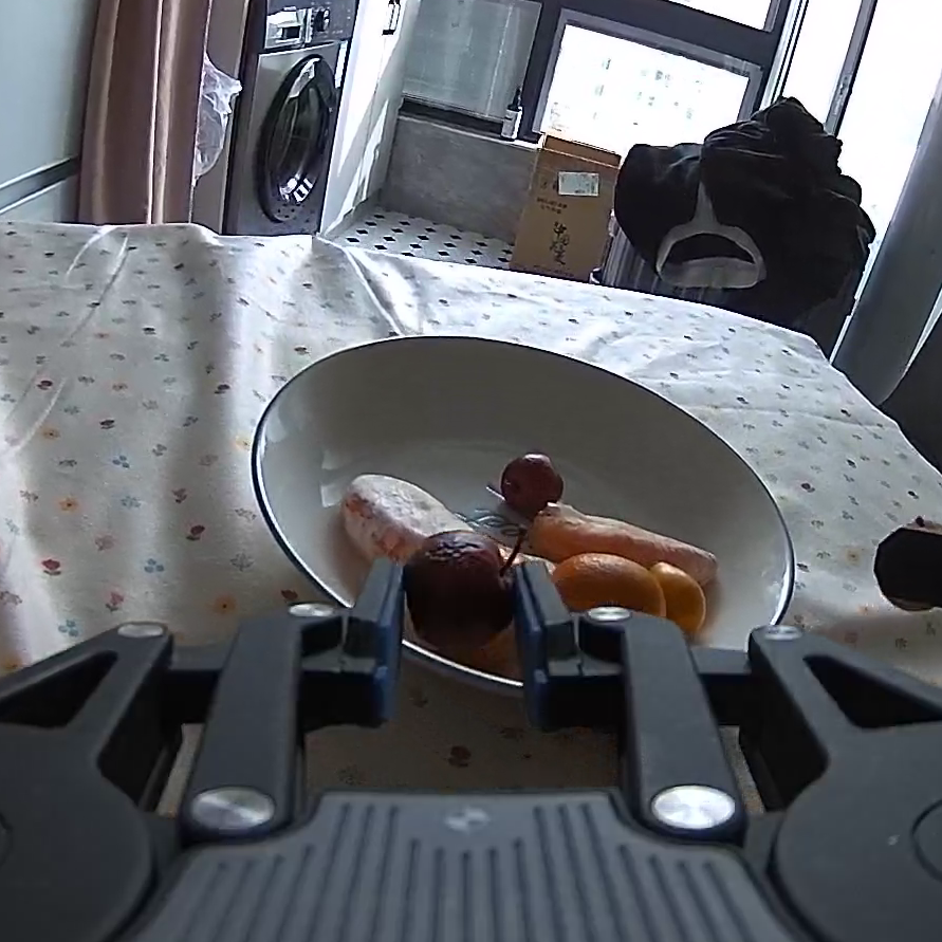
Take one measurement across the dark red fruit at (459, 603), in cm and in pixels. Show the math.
Real size: about 2.2 cm
Edge pixels: (447, 532), (467, 647)
Size in the image = sqrt((467 - 447)^2 + (647 - 532)^2) = 117 px
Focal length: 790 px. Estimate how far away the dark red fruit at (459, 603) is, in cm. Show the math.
Distance = focal length * real size / size in the image = 790 * 2.2 / 117 = 14.9 cm
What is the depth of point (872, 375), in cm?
127.9
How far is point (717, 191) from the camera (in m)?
1.197
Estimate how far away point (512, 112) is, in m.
2.766
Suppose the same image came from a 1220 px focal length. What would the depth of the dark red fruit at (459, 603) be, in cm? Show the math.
Distance = focal length * real size / size in the image = 1220 * 2.2 / 117 = 22.9 cm
